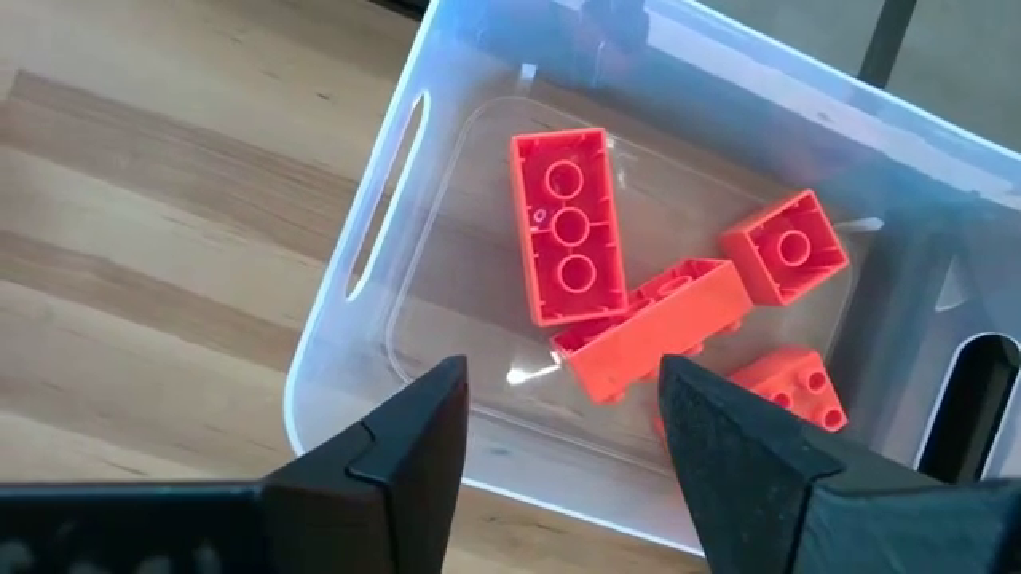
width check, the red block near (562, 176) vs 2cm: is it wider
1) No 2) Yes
2)
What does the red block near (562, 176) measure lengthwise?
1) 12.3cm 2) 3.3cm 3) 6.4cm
3)
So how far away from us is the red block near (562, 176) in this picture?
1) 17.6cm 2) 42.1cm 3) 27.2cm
1)
